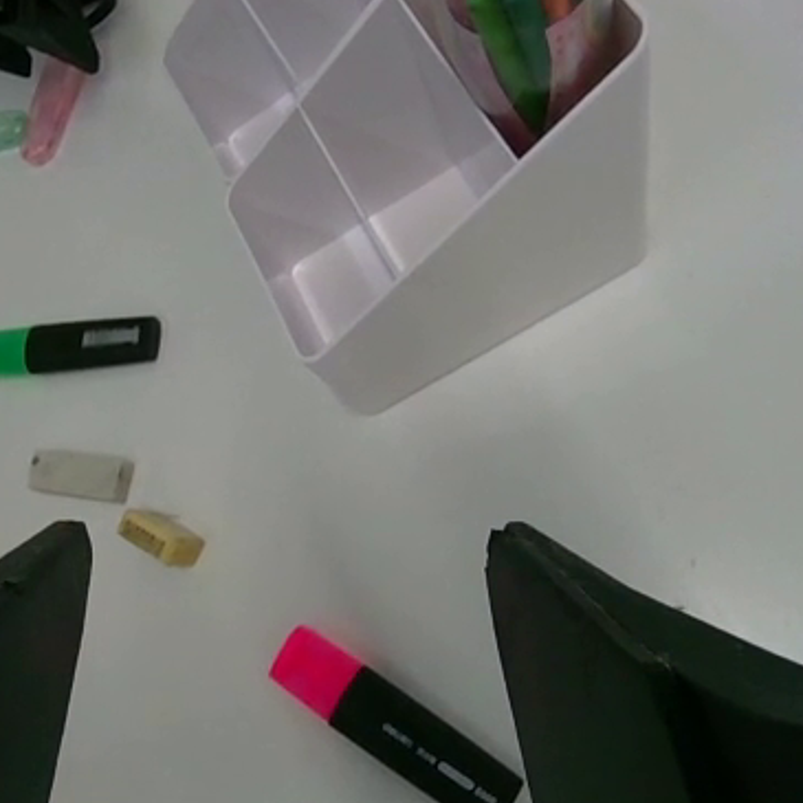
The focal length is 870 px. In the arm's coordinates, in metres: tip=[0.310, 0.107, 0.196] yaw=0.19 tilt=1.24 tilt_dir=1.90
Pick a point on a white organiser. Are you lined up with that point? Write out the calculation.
White organiser: pixel (346, 155)
Spot straight below the gripper: (499, 652)
Gap right in the image ≈ -0.038 m
Gap up in the image ≈ 0.205 m
Image right, in the arm's axes = (cos(yaw), sin(yaw)) = (cos(0.19), sin(0.19)) = (0.982, 0.189)
Image up, in the arm's axes = (-sin(yaw), cos(yaw)) = (-0.189, 0.982)
Move = gap right * image right + gap up * image up = -0.038 * (0.982, 0.189) + 0.205 * (-0.189, 0.982) = (-0.076, 0.194) m
Target = tip + move = (0.310, 0.107) + (-0.076, 0.194) = (0.234, 0.301) m
Distance to move = sqrt((-0.076)^2 + 0.194^2) = 0.208 m
Lined up (within 0.02 m)? 0.208 >= 0.02, so no
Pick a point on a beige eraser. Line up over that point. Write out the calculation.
Beige eraser: pixel (150, 531)
Spot straight below the gripper: (499, 652)
Gap right in the image ≈ -0.146 m
Gap up in the image ≈ 0.058 m
Image right, in the arm's axes = (cos(yaw), sin(yaw)) = (cos(0.19), sin(0.19)) = (0.982, 0.189)
Image up, in the arm's axes = (-sin(yaw), cos(yaw)) = (-0.189, 0.982)
Move = gap right * image right + gap up * image up = -0.146 * (0.982, 0.189) + 0.058 * (-0.189, 0.982) = (-0.154, 0.029) m
Target = tip + move = (0.310, 0.107) + (-0.154, 0.029) = (0.156, 0.136) m
Distance to move = sqrt((-0.154)^2 + 0.029^2) = 0.157 m
Lined up before moving (within 0.02 m)? 0.157 >= 0.02, so no
